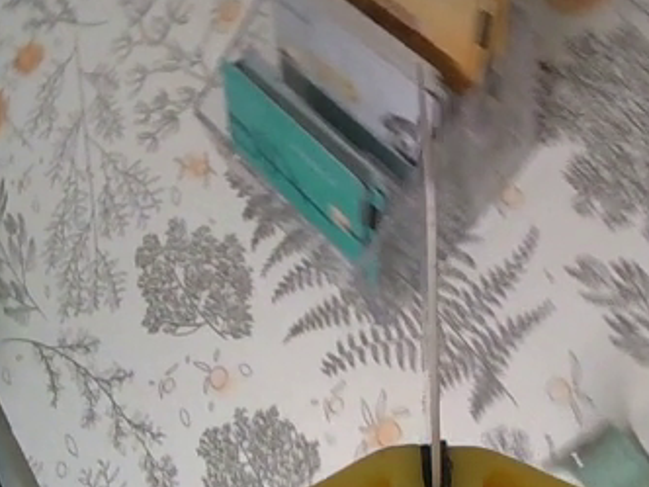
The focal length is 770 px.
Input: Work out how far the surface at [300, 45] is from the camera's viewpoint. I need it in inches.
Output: About 11.2 in from the camera.
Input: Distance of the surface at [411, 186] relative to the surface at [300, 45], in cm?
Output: I'd say 7.2 cm.
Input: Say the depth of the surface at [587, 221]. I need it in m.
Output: 0.265 m, roughly.
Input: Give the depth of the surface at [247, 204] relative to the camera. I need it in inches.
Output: Maybe 13.5 in.
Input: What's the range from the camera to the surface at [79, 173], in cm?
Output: Looks like 39.9 cm.
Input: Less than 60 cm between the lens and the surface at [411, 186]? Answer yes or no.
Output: yes
